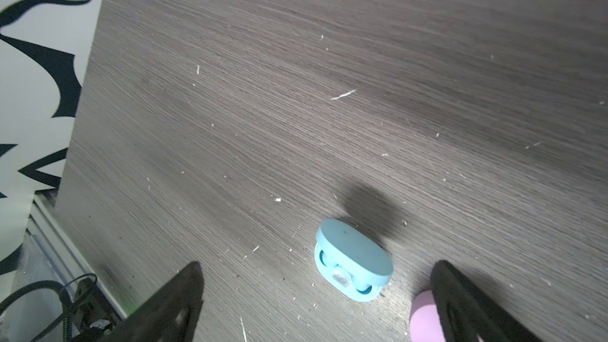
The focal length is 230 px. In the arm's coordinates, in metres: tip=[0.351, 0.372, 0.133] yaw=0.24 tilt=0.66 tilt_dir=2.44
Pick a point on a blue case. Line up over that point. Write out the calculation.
Blue case: at (353, 263)
Where the gripper would land: (379, 210)
Error right in the picture ~ -0.008 m
Error up in the picture ~ -0.023 m
Picture right, in the arm's axes = (cos(yaw), sin(yaw)) = (cos(0.24), sin(0.24)) = (0.971, 0.238)
Picture up, in the arm's axes = (-sin(yaw), cos(yaw)) = (-0.238, 0.971)
Move = error right * picture right + error up * picture up = -0.008 * (0.971, 0.238) + (-0.023) * (-0.238, 0.971) = (-0.002, -0.024) m
New position = tip + move = (0.351, 0.372) + (-0.002, -0.024) = (0.349, 0.348) m
Length of the move = sqrt((-0.002)**2 + (-0.024)**2) = 0.024 m
Already lined up (within 0.02 m)? 0.024 >= 0.02, so no
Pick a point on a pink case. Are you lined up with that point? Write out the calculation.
Pink case: at (424, 320)
Where the gripper would land: (379, 210)
Error right in the picture ~ 0.035 m
Error up in the picture ~ -0.063 m
Picture right, in the arm's axes = (cos(yaw), sin(yaw)) = (cos(0.24), sin(0.24)) = (0.971, 0.238)
Picture up, in the arm's axes = (-sin(yaw), cos(yaw)) = (-0.238, 0.971)
Move = error right * picture right + error up * picture up = 0.035 * (0.971, 0.238) + (-0.063) * (-0.238, 0.971) = (0.049, -0.053) m
New position = tip + move = (0.351, 0.372) + (0.049, -0.053) = (0.400, 0.319) m
Length of the move = sqrt(0.049**2 + (-0.053)**2) = 0.072 m
Lined up (within 0.02 m)? 0.072 >= 0.02, so no
